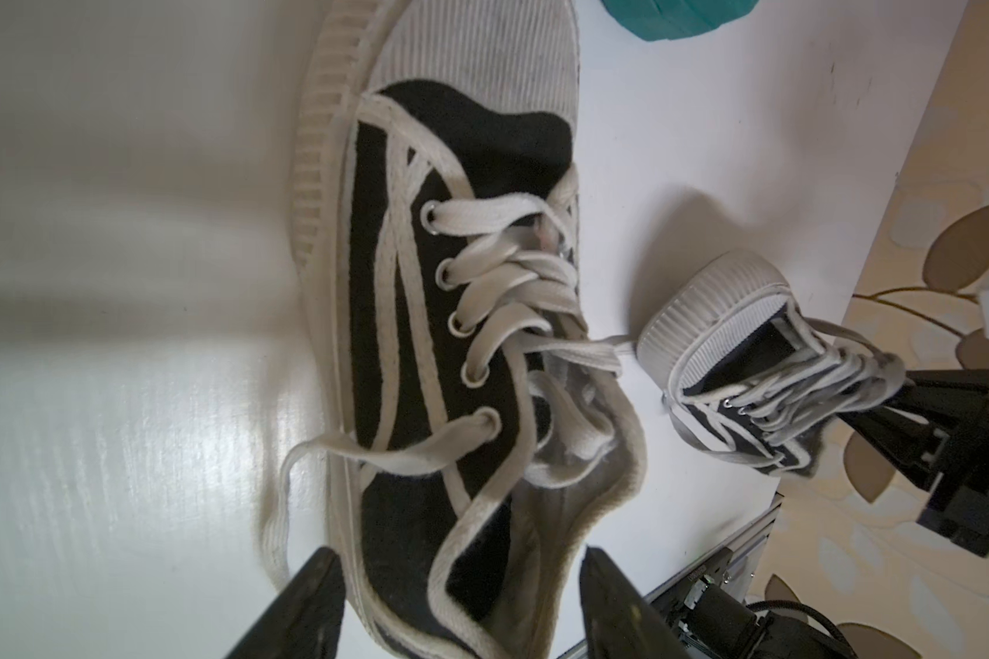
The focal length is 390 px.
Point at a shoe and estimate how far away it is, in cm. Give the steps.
Location: (749, 373)
Endpoints: (705, 451), (802, 317)
Size in the image = sqrt((802 - 705)^2 + (451 - 317)^2) = 165 px
Actual size: about 10.5 cm
Distance from the camera = focal length * actual size / size in the image = 390 * 10.5 / 165 = 24.8 cm
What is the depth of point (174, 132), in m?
0.106
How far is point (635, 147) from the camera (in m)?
0.207
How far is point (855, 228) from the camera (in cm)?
45.9
